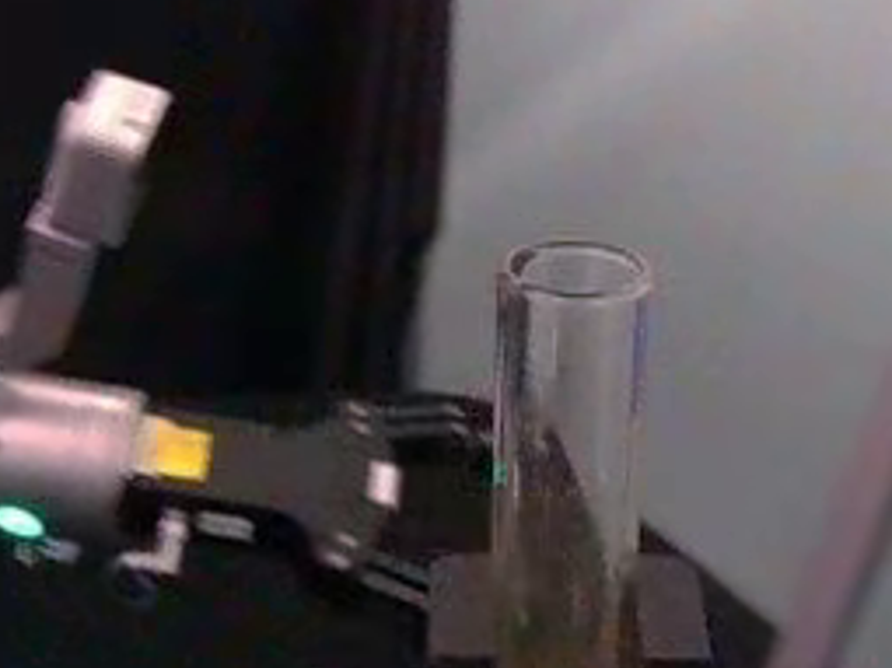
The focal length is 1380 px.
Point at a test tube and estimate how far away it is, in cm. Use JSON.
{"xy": [550, 634], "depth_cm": 14.4}
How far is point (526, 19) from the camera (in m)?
1.035
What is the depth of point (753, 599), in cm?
76.6
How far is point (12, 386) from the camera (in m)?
0.492
